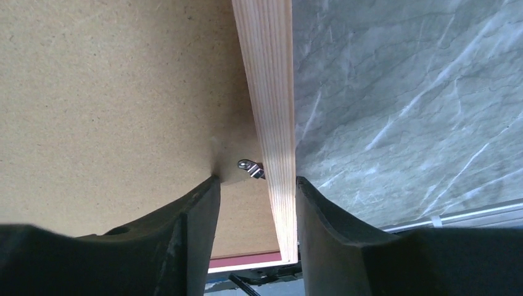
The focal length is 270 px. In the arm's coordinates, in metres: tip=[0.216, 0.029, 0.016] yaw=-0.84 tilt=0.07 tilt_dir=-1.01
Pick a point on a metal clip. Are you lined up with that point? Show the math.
Metal clip: at (247, 164)
Where the gripper would land: (255, 172)
Error right in the image ≈ -0.004 m
Error up in the image ≈ 0.009 m
Image right, in the arm's axes = (cos(yaw), sin(yaw)) = (cos(-0.84), sin(-0.84)) = (0.667, -0.745)
Image up, in the arm's axes = (-sin(yaw), cos(yaw)) = (0.745, 0.667)
Move = error right × image right + error up × image up = -0.004 × (0.667, -0.745) + 0.009 × (0.745, 0.667) = (0.004, 0.009) m
Goal = tip + move = (0.216, 0.029) + (0.004, 0.009) = (0.220, 0.038) m
Distance to move = √(0.004² + 0.009²) = 0.010 m
Lined up (within 0.02 m)? 0.010 < 0.02, so yes
